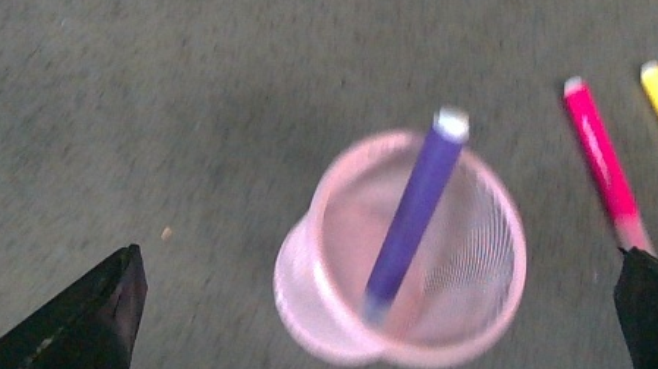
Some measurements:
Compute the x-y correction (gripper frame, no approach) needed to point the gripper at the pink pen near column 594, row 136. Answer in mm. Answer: right 173 and down 118
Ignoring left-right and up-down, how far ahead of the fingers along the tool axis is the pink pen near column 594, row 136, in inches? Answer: 10.4
